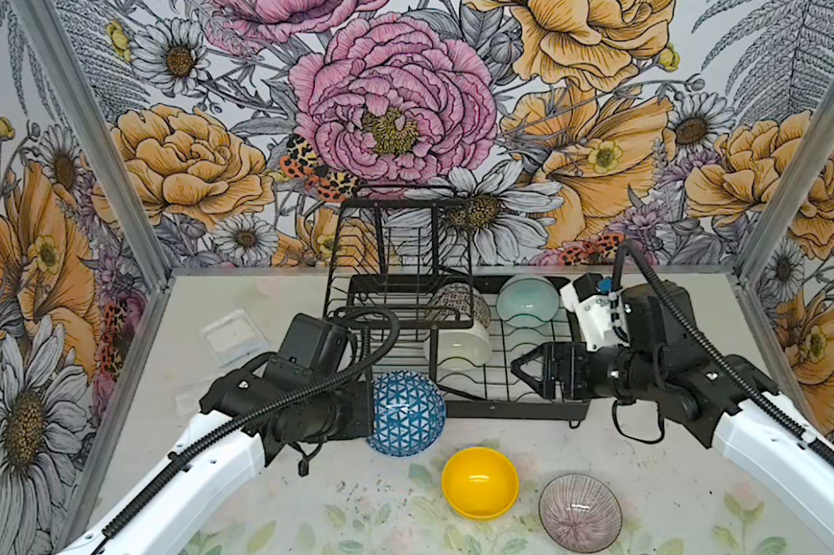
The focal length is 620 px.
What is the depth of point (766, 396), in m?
0.546
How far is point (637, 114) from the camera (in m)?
1.020
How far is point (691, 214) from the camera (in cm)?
118.2
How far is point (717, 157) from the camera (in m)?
1.085
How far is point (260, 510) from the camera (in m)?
0.924
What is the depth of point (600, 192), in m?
1.143
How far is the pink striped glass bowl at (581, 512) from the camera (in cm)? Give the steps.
Edges: (581, 472), (581, 552)
Physical size ≈ 11.1 cm
Size in pixels = 552 - 472 = 80 px
Depth = focal length * physical size / size in pixels = 620 * 11.1 / 80 = 86.0 cm
